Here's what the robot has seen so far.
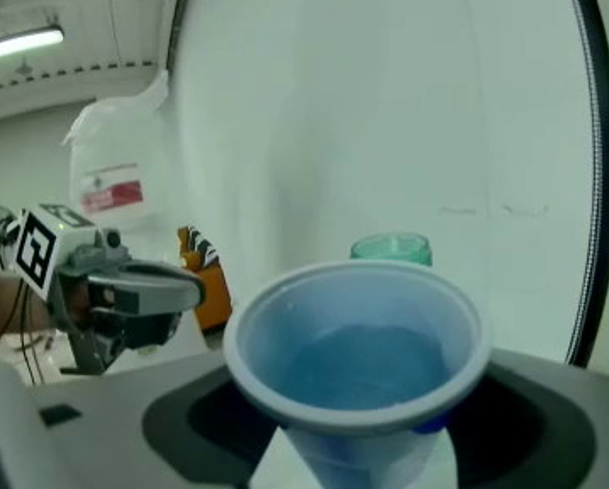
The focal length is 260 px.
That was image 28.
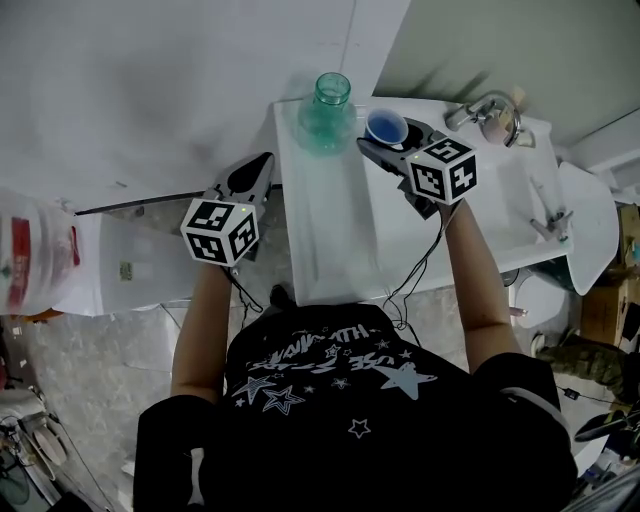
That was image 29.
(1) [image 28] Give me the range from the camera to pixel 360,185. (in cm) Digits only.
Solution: 36.4
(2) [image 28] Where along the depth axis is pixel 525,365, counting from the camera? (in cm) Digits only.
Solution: 6.2
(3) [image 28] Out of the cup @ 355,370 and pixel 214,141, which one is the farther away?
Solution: pixel 214,141
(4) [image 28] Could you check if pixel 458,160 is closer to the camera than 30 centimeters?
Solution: Yes.
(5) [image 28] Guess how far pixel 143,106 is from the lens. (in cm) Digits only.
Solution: 58.7
